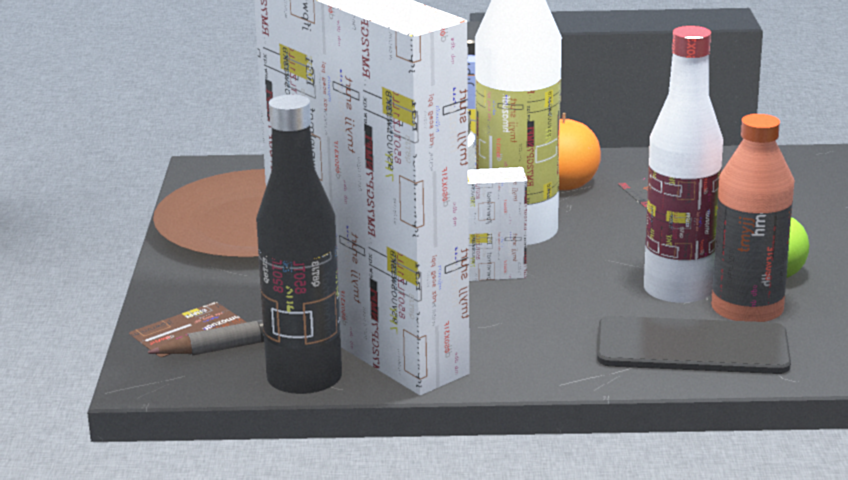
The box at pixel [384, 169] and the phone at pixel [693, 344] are 1.0 feet apart.
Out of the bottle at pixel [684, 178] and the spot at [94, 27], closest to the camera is the bottle at pixel [684, 178].
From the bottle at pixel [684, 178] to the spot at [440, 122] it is 0.9 feet.
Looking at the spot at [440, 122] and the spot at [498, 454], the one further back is the spot at [498, 454].
